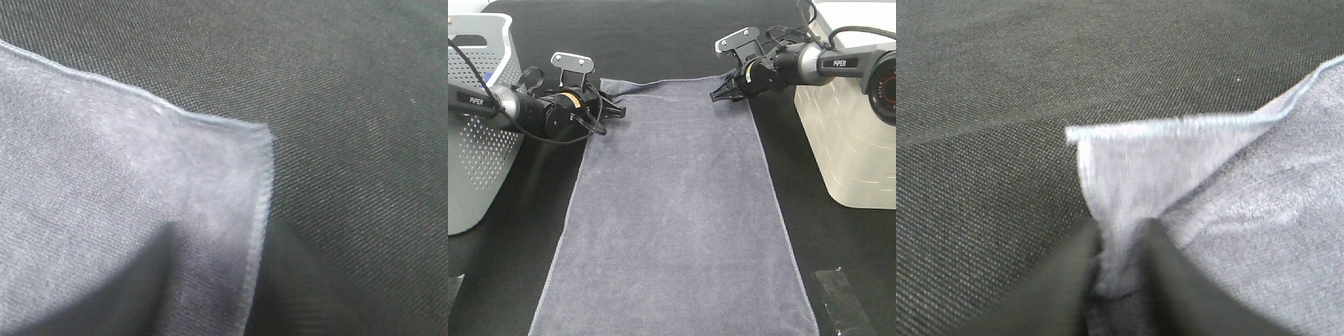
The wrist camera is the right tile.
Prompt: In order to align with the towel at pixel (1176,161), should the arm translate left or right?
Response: Right, as far as I can tell.

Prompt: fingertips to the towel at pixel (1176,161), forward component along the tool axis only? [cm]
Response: Approximately 2.9cm.

